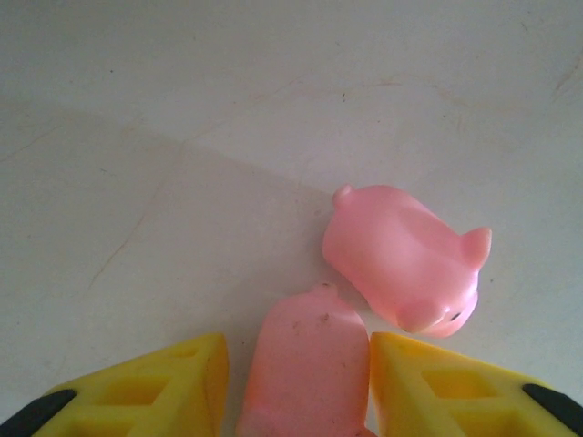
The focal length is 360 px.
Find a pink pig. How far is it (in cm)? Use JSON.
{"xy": [414, 269], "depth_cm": 8.6}
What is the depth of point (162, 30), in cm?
12.2
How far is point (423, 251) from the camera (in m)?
0.086
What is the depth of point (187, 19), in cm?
12.4
